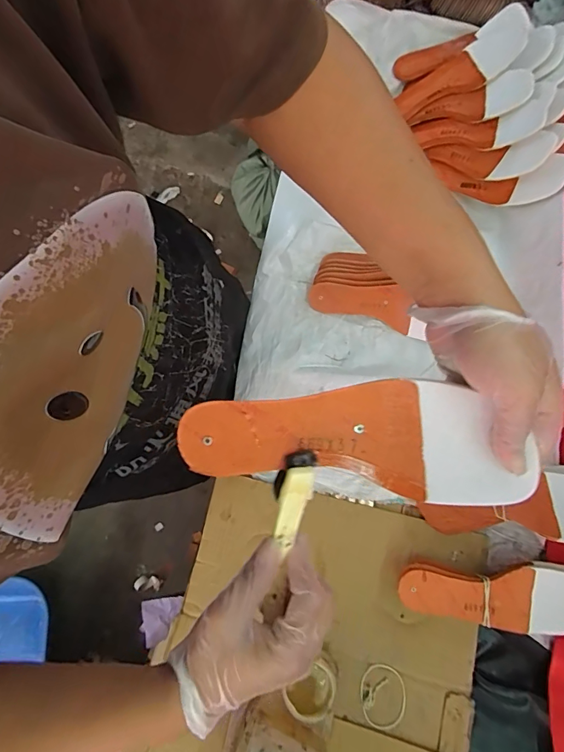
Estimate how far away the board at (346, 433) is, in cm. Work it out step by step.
Endpoints: (180, 420), (537, 453)
Actual size ≈ 24.7 cm
Apparent size = √((537 − 180)² + (453 − 420)²) = 359 px
Focal length ≈ 420 px
Depth = focal length × actual size ÷ apparent size = 420 × 24.7 ÷ 359 = 28.9 cm
